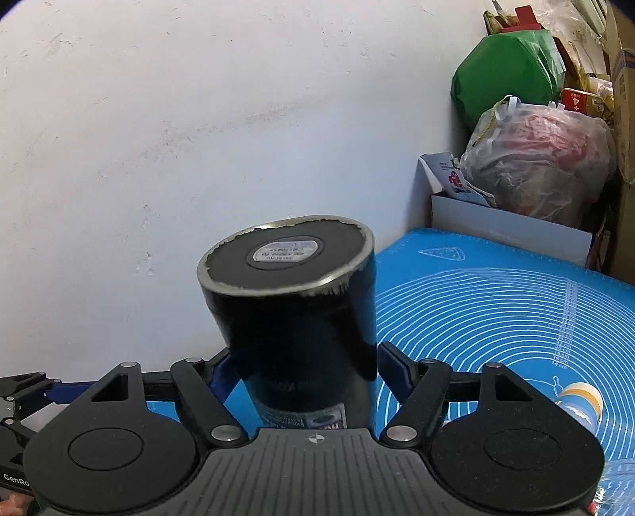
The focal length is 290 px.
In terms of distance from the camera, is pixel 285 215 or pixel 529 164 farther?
pixel 529 164

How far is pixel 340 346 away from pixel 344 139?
408mm

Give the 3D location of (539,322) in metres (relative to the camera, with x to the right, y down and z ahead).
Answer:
(0.291, 0.058, 0.300)

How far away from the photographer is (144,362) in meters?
0.310

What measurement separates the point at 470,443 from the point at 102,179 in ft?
1.092

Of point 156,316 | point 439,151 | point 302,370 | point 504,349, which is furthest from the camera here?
point 439,151

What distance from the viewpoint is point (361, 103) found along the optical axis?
0.425 metres

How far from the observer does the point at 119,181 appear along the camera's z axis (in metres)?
0.243

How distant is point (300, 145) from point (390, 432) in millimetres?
386

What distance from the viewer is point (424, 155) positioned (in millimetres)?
559

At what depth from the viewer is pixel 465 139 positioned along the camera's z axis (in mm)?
714

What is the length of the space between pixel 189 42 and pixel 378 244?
456 mm

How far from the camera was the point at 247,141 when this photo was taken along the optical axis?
1.069ft

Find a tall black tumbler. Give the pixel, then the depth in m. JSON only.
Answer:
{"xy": [298, 318], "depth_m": 0.086}

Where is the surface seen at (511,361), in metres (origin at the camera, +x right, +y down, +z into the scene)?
(0.216, 0.092, 0.264)

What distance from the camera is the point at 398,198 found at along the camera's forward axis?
1.832 ft

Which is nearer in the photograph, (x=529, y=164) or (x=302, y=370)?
(x=302, y=370)

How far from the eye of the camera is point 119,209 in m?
0.251
